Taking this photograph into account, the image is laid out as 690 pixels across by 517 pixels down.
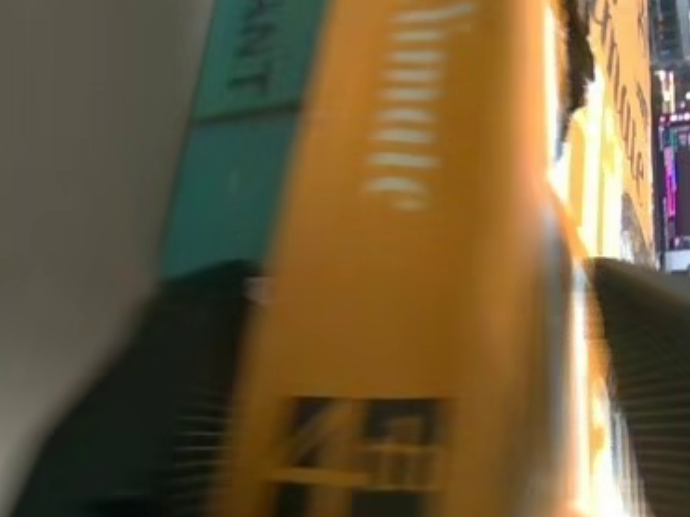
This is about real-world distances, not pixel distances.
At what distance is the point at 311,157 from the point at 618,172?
0.263 feet

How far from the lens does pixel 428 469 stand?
73mm

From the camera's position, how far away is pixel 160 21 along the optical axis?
12.0 cm

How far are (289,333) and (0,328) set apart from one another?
1.52 inches

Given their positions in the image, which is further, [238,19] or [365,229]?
[238,19]

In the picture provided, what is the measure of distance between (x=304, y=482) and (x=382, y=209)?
31 millimetres

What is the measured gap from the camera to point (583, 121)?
0.390ft

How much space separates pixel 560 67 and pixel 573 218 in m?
0.02

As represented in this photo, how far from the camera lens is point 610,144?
0.14 meters

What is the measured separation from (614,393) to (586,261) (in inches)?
0.91

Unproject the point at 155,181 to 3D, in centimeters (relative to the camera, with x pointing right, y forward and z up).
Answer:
(-3.0, 11.7, 1.2)

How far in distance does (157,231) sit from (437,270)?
0.181 feet

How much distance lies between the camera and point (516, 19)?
89 millimetres

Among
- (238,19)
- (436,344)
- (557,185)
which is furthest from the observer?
(238,19)

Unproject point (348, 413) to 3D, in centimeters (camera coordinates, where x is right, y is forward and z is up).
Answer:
(0.0, 7.6, -1.6)

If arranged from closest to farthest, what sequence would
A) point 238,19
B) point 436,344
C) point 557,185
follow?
point 436,344, point 557,185, point 238,19

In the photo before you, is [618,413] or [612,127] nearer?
[618,413]

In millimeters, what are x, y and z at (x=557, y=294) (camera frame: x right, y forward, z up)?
(27, 93, -5)

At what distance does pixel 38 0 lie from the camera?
99mm

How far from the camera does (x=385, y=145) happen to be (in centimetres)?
8.7

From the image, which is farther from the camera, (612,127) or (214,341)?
(612,127)

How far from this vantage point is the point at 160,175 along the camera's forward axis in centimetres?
11.8

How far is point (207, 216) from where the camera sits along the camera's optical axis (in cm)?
11.7
